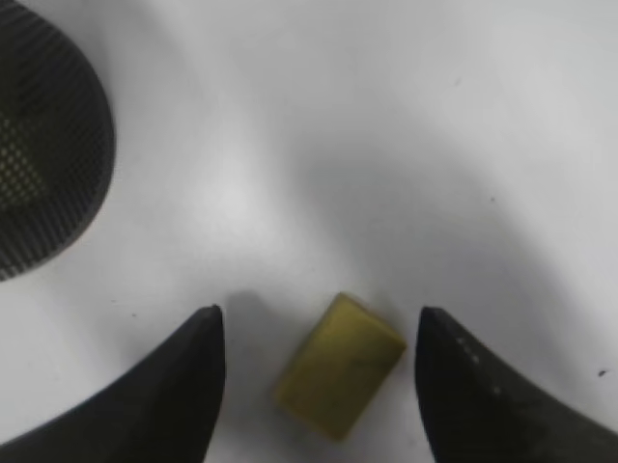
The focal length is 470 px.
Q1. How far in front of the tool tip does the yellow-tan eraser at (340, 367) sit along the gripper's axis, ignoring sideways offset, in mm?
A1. 7

